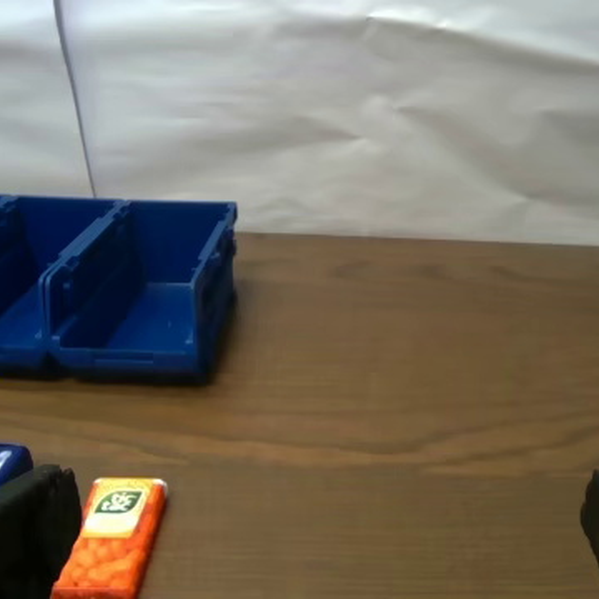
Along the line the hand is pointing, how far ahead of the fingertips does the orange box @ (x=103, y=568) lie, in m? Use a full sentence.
Projected onto the approach axis, the distance from the fingertips to the orange box @ (x=103, y=568) comes to 0.08 m.
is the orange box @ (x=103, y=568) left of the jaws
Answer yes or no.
yes
